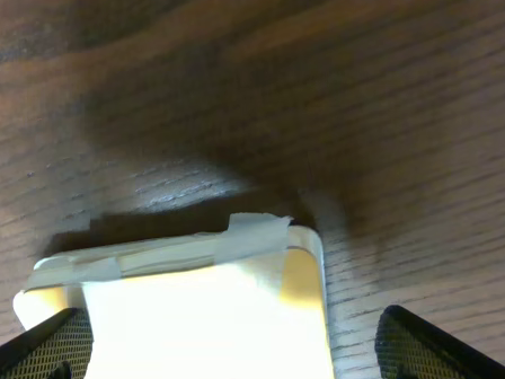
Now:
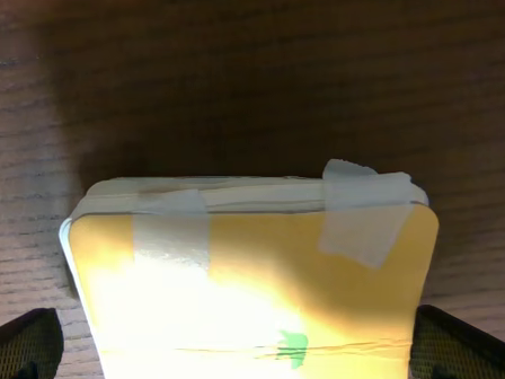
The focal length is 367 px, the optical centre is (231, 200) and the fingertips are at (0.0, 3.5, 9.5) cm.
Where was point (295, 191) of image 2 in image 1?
[194, 248]
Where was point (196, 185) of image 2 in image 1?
[118, 252]
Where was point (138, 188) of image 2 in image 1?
[72, 261]
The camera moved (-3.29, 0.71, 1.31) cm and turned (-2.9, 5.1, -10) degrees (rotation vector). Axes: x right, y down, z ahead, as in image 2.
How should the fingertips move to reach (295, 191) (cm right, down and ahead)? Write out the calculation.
In image 1: (194, 248)
Lens distortion: small
Without the rotation = (194, 248) rotated by (2.9, -5.1, 10) degrees = (155, 220)
Parallax in x = 155 - 295 = -140 px
Pixels from centre = 155 - 231 = -76 px
Depth = (focal length × move right - pixels from centre × move ahead) / parallax = (367 × (-3.29) - (-76) × 1.31) / (-140) = (-1207.43 - (-99.56)) / (-140) = -1107.87 / (-140) = 7.9 cm
Right of the camera = (x - centre x) × depth / focal length = (295 - 231) × 7.9 / 367 = 1.4 cm
Down from the camera = (y - centre y) × depth / focal length = (191 - 200) × 7.9 / 367 = -0.2 cm
Offset = (right, down, depth) - fingertips = (1.4, -0.2, 7.9) - (0.0, 3.5, 9.5) = (1.4, -3.7, -1.6) cm
If I closed now, would that point be between the fingertips? no
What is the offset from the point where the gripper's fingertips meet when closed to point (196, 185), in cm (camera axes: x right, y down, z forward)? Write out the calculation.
In image 1: (118, 252)
Lens distortion: small
Without the rotation = (118, 252) rotated by (2.9, -5.1, 10) degrees = (76, 211)
Parallax in x = 76 - 196 = -120 px
Pixels from centre = 76 - 231 = -155 px
Depth = (focal length × move right - pixels from centre × move ahead) / parallax = (367 × (-3.29) - (-155) × 1.31) / (-120) = (-1207.43 - (-203.05)) / (-120) = -1004.38 / (-120) = 8.4 cm
Right of the camera = (x - centre x) × depth / focal length = (196 - 231) × 8.4 / 367 = -0.8 cm
Down from the camera = (y - centre y) × depth / focal length = (185 - 200) × 8.4 / 367 = -0.3 cm
Offset = (right, down, depth) - fingertips = (-0.8, -0.3, 8.4) - (0.0, 3.5, 9.5) = (-0.8, -3.8, -1.1) cm
If I closed now, would that point be between the fingertips? no
